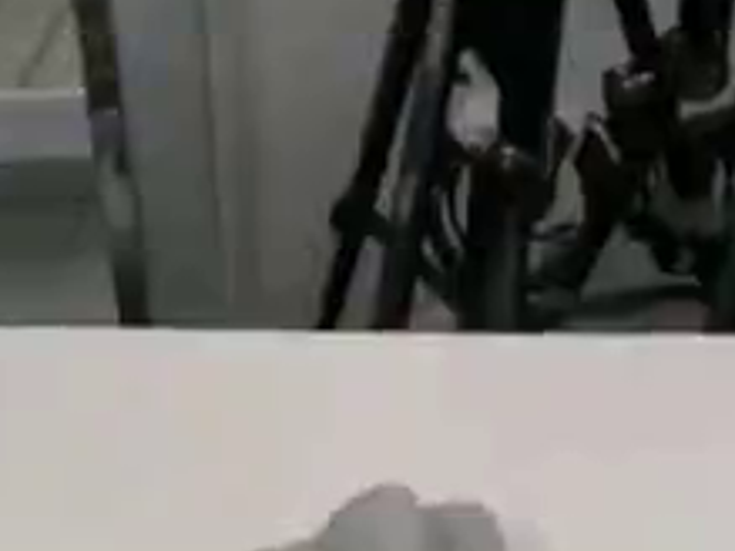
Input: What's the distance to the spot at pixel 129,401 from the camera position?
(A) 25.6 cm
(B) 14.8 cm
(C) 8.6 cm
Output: (A)
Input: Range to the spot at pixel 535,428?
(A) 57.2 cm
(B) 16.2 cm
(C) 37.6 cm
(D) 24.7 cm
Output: (D)
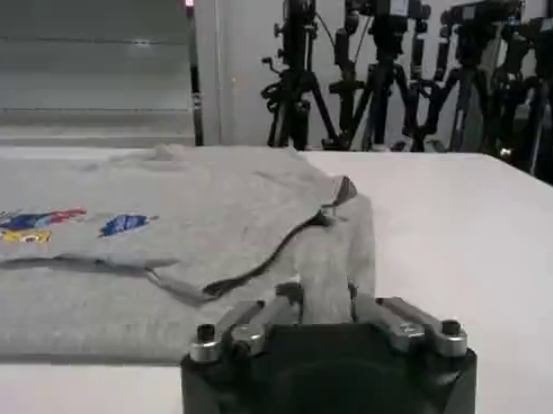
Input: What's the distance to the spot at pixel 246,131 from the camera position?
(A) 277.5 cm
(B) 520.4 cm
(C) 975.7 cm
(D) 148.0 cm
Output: (D)
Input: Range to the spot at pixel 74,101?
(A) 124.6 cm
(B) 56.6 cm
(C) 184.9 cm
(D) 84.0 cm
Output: (A)
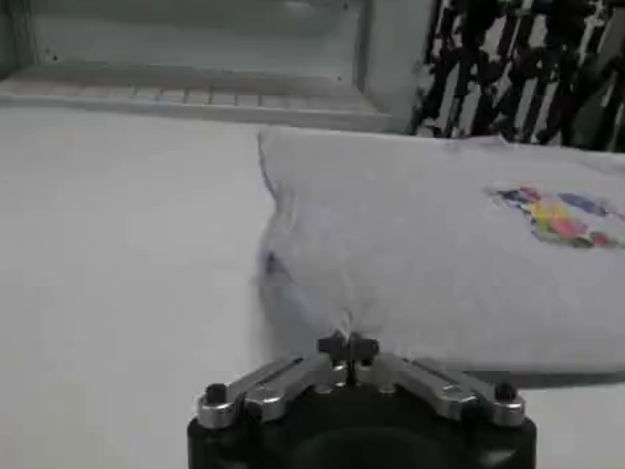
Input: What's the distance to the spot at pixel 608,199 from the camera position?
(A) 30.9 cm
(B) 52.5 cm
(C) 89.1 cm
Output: (B)
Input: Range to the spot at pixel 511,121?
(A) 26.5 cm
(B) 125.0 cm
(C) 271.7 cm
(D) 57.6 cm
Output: (B)
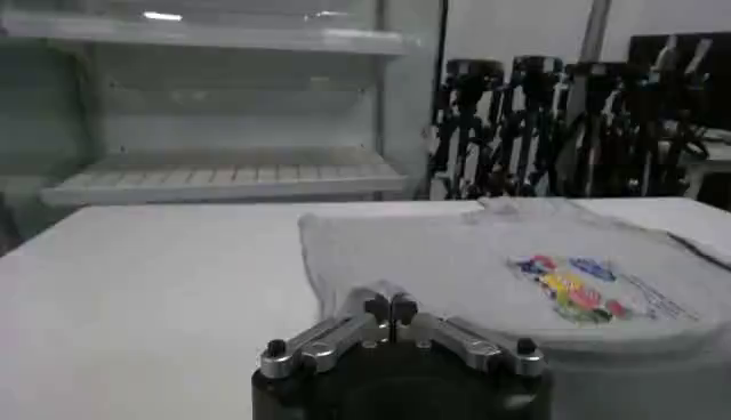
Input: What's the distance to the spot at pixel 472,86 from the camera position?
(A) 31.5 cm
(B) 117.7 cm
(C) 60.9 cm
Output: (B)
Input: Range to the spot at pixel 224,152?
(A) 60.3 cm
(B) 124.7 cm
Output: (B)
